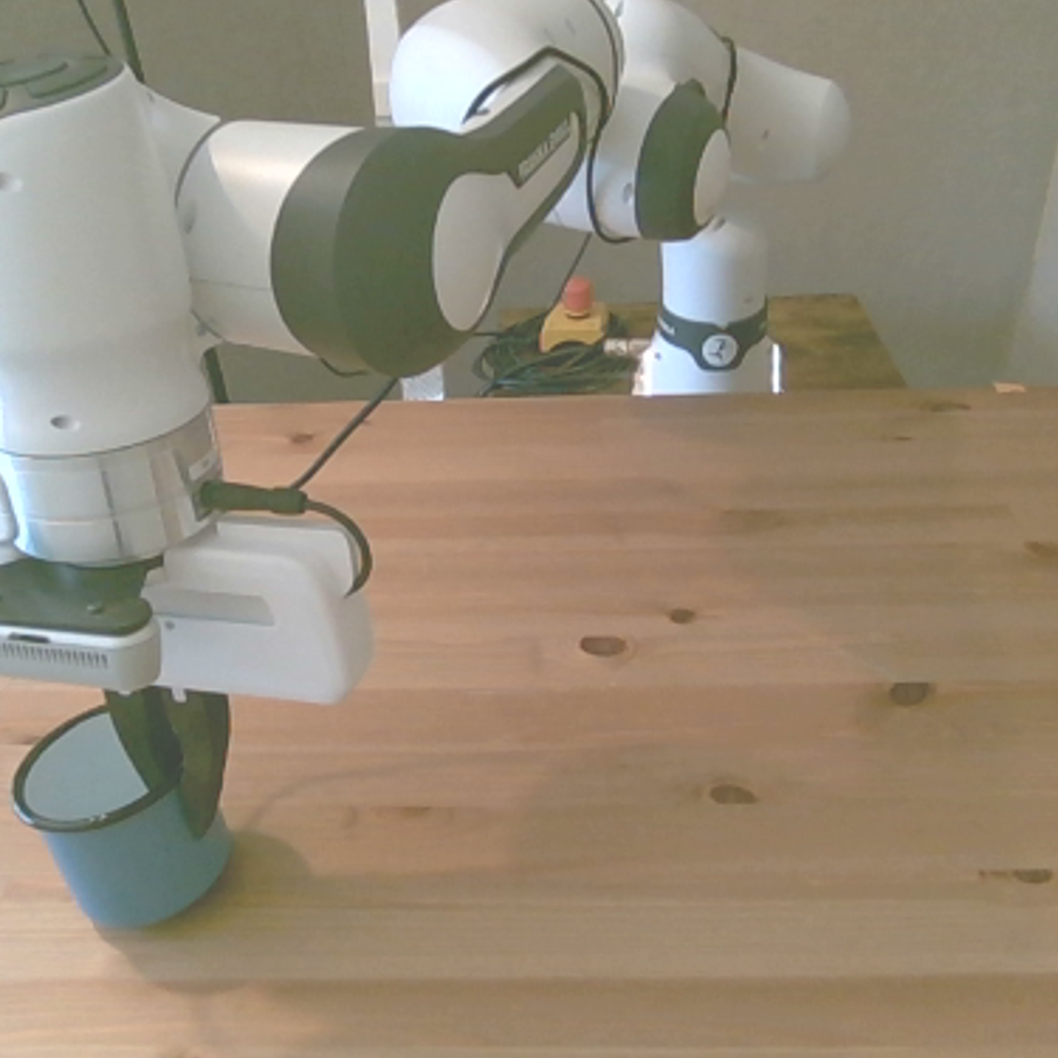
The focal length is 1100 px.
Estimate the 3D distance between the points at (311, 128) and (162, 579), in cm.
19.3
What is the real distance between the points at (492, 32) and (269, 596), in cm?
32.7
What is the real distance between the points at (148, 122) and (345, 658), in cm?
21.9
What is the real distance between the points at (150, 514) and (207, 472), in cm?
3.0
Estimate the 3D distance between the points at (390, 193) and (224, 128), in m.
0.097
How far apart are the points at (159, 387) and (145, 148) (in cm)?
8.7
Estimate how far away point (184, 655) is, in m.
0.464
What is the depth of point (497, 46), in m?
0.568
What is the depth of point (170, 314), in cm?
40.9
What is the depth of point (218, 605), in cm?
45.1
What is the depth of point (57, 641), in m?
0.476
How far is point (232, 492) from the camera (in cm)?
43.8
